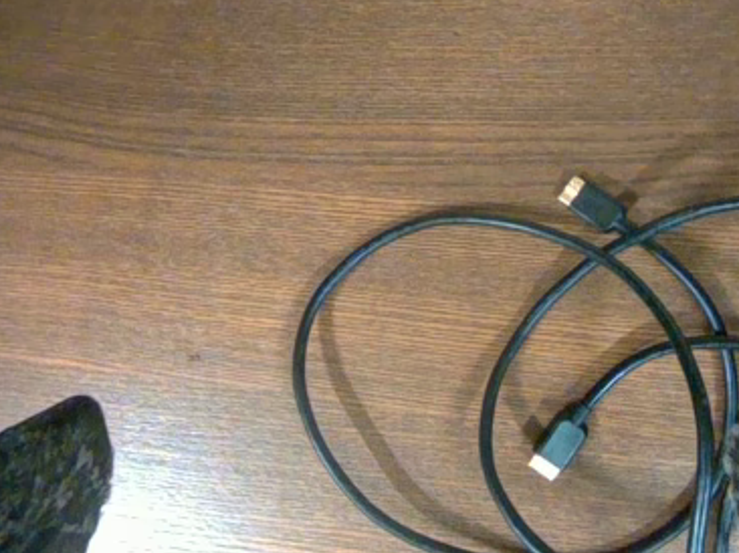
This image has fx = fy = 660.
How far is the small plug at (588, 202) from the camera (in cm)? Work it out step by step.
Physical span ≈ 3.0 cm
Endpoints: (566, 187), (625, 226)
Span in pixels = √((625 - 566)² + (226 - 187)²) = 71 px
Distance = focal length · physical span / span in pixels = 660 · 3.0 / 71 = 27.9 cm
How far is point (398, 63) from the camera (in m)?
0.318
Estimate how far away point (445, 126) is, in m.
0.310
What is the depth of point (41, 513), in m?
0.078
